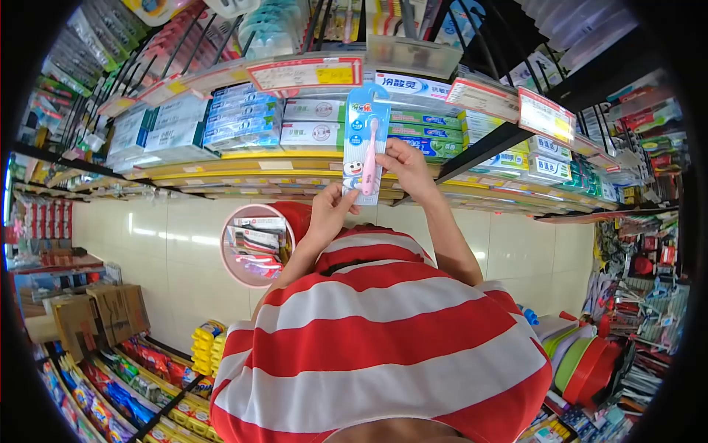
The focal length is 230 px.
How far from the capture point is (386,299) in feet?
0.818

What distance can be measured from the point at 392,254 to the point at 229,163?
498mm

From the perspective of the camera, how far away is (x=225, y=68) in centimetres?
14.5

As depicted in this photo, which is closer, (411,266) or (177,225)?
(411,266)

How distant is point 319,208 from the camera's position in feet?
1.238

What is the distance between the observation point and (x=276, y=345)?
0.199m

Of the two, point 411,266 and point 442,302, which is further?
point 411,266

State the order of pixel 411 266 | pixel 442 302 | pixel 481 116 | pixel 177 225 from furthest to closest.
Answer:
pixel 177 225 > pixel 481 116 > pixel 411 266 > pixel 442 302

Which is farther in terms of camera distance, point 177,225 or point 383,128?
point 177,225

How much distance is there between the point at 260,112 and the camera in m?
0.434

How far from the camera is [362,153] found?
349 mm

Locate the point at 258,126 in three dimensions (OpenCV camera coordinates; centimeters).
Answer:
(-20.4, -20.8, 43.1)

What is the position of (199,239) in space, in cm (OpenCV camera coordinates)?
(-117.4, 12.9, 145.7)

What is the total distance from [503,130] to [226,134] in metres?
0.552

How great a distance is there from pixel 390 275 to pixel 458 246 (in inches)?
5.54

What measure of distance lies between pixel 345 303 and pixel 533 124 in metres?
0.267

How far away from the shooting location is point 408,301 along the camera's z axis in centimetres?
24.4

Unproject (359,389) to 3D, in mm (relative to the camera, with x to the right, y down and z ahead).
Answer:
(6, 135, 148)

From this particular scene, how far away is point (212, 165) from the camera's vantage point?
21.89 inches

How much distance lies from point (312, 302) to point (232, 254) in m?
0.706

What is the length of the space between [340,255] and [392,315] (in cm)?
19.7

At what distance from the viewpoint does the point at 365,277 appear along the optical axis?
11.78 inches

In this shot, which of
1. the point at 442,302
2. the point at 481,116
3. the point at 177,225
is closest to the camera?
the point at 442,302
